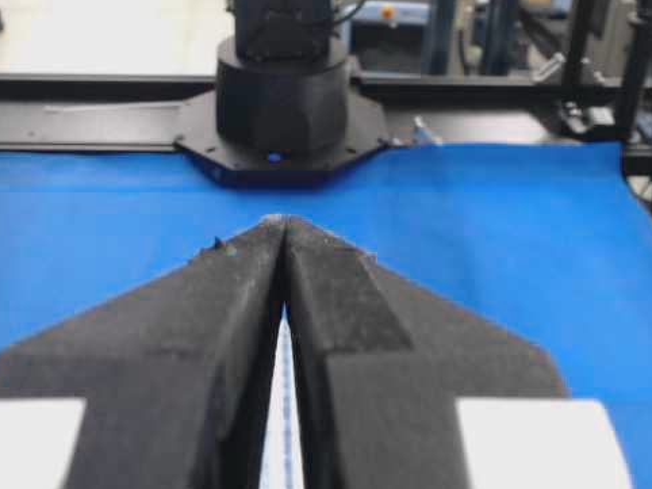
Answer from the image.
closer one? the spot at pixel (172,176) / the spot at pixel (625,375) spot at pixel (625,375)
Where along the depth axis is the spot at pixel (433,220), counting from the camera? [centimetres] 72.4
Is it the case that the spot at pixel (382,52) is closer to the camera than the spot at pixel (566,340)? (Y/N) N.
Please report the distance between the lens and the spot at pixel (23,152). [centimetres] 79.7
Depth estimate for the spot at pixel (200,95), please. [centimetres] 88.7
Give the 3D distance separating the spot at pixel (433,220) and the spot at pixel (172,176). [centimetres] 23.5
